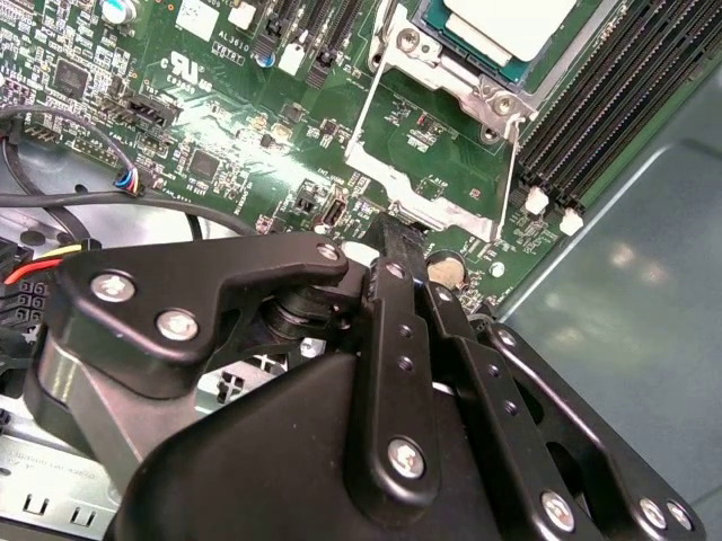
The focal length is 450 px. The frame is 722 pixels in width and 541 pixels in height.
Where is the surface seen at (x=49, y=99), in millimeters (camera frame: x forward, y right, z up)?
(178, -125, 68)

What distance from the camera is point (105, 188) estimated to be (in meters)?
0.212

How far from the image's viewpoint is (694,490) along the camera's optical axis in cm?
12.4

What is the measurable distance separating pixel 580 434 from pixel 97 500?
0.189 meters

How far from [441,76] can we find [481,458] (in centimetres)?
14.2

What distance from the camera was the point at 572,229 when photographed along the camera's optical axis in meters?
0.194

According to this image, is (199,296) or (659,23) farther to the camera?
(659,23)

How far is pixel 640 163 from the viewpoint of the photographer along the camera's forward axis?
0.193 metres

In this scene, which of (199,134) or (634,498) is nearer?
(634,498)

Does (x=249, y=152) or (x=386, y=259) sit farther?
(x=249, y=152)

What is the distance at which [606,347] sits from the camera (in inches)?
6.72

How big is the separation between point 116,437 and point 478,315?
0.189 meters

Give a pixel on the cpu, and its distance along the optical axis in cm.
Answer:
(501, 28), 16.1 cm

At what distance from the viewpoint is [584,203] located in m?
0.203

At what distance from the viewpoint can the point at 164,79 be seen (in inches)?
6.91

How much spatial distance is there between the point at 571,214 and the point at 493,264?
0.146ft

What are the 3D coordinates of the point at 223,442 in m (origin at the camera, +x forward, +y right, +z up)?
(0.059, -0.018, -0.023)

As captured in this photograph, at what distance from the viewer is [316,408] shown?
0.073m
